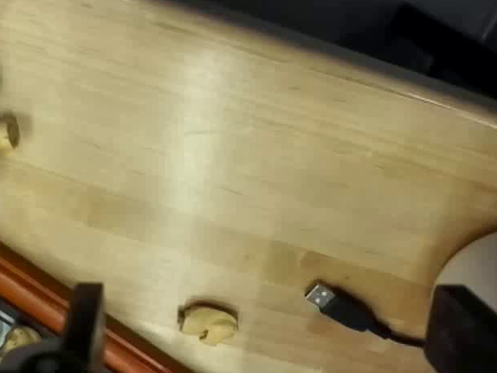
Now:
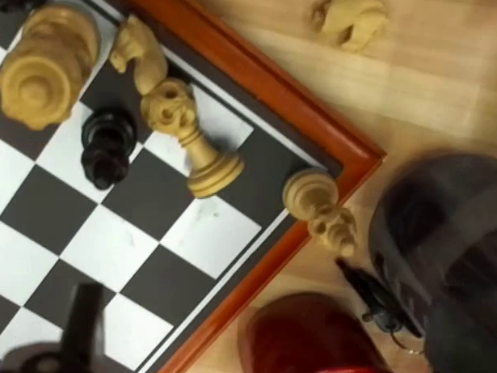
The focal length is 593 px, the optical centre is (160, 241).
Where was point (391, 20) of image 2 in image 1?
[243, 324]
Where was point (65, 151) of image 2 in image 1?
out of view
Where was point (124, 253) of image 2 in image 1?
out of view
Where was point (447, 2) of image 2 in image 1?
[290, 314]
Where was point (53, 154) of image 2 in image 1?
out of view
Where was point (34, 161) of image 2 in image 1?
out of view
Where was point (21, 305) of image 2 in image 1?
out of view
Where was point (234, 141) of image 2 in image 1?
out of view
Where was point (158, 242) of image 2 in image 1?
out of view
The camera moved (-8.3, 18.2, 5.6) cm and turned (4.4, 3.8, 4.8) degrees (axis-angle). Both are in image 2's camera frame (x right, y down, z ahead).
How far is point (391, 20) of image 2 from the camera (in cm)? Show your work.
Same point in image 1: (243, 324)
Lens distortion: small
With the camera's turn undone = (243, 324) rotated by (-4.4, -3.8, -4.8) degrees = (213, 365)
Parallax in y = 365 − 20 = 345 px
Pixels from centre = 365 − 241 = 124 px
Depth = (focal length × move down − pixels from centre × move ahead) / parallax = (593 × 18.2 − 124 × 5.6) / 345 = (10792.6 − 694.4) / 345 = 10098.2 / 345 = 29.3 cm
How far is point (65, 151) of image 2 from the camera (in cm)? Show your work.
Same point in image 1: out of view, so can't triangulate
Depth by eye ≈ 30.1 cm
